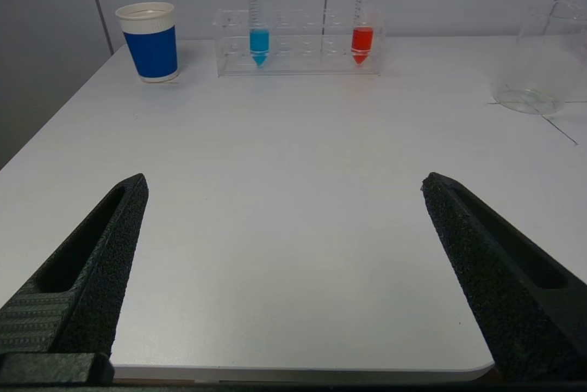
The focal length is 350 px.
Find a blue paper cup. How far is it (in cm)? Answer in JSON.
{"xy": [146, 19], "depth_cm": 45.1}
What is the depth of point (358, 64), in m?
0.519
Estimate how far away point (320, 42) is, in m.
0.549
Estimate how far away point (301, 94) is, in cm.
47.1
